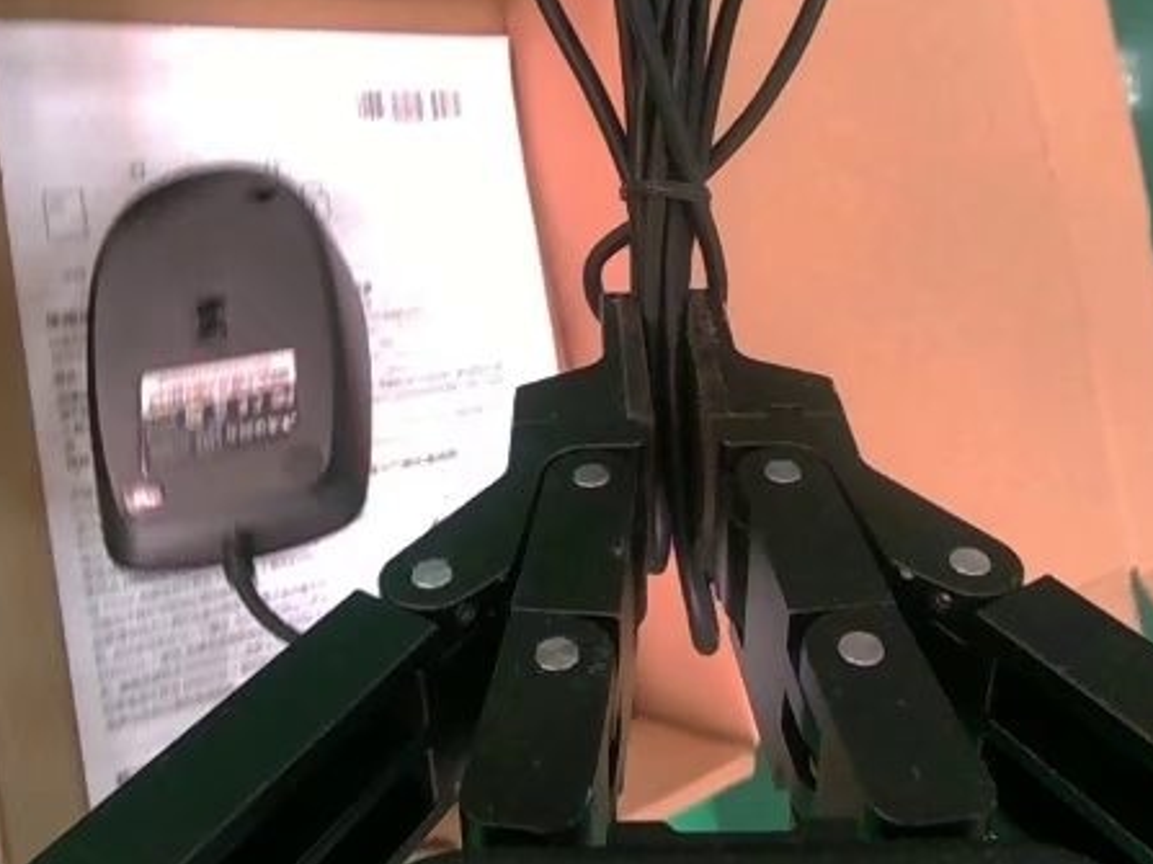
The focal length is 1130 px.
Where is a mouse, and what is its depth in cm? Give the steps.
Location: (225, 326)
Edge pixels: (212, 169), (242, 557)
Apparent span = √((242 - 212)² + (557 - 169)²) = 389 px
Real span ≈ 9.1 cm
Distance from the camera = focal length · real span / apparent span = 1130 · 9.1 / 389 = 26.4 cm
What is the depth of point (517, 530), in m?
0.109
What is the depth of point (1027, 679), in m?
0.092
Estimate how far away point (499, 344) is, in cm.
34.3
